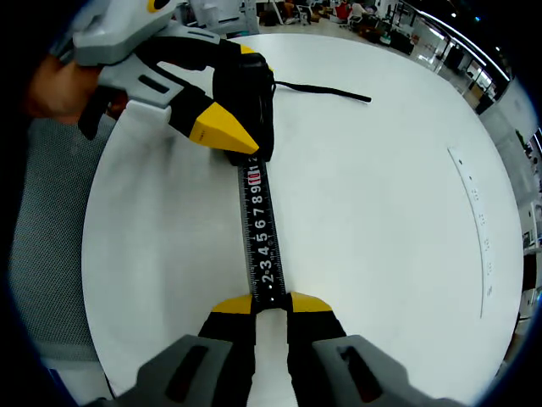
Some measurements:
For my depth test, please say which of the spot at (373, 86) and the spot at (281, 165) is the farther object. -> spot at (373, 86)
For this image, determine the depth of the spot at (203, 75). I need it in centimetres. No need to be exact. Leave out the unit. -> 24
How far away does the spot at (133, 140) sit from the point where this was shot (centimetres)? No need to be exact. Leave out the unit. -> 19
